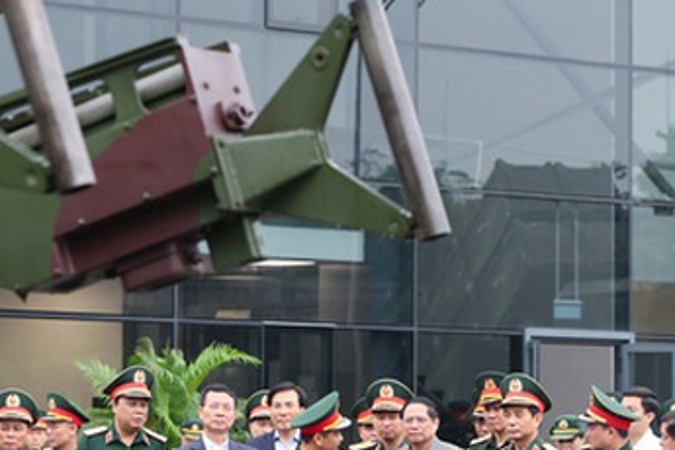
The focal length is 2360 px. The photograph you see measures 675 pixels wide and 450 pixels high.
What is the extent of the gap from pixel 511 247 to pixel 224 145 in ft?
62.4

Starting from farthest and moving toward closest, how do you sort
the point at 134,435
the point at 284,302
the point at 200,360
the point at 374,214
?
the point at 284,302 > the point at 200,360 > the point at 134,435 > the point at 374,214

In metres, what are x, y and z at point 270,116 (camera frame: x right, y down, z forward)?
(-0.22, -0.35, 7.65)

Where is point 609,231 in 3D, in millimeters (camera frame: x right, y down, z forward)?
(3078, 80, 26866)

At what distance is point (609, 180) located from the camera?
26.8m

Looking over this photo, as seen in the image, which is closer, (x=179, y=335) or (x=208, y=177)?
(x=208, y=177)

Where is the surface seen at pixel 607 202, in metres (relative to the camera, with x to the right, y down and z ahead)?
(3.05, -0.25, 26.80)

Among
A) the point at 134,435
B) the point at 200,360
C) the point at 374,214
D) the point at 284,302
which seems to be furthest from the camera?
the point at 284,302

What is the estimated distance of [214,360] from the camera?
20.9 meters

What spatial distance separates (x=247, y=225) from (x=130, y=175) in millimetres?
418

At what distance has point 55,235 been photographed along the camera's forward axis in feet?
25.1

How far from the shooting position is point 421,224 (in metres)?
7.51

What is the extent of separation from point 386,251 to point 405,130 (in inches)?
712

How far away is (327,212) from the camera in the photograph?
24.4 feet

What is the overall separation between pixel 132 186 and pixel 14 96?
47cm

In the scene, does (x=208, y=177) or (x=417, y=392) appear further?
(x=417, y=392)

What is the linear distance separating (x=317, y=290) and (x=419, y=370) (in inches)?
57.5

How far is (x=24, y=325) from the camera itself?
2366 cm

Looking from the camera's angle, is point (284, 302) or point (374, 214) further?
point (284, 302)

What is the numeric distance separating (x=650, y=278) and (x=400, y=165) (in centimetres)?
1999

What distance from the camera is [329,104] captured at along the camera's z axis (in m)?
7.66

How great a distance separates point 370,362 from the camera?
2526 centimetres

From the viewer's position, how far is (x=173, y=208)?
7.61 metres
